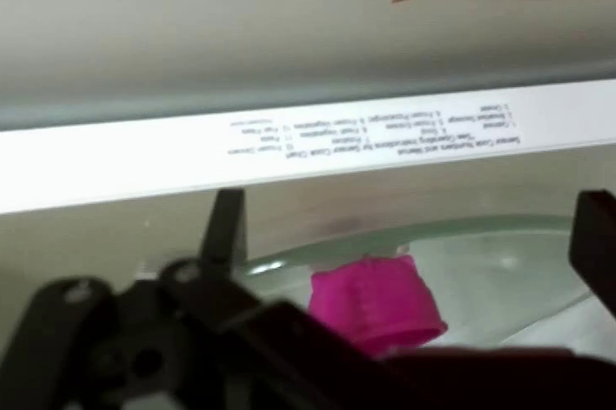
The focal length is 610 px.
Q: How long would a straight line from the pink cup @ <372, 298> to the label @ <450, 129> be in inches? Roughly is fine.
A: 3 inches.
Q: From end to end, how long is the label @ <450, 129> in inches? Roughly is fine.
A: 5 inches.
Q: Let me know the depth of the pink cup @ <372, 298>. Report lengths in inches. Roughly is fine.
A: 10 inches.
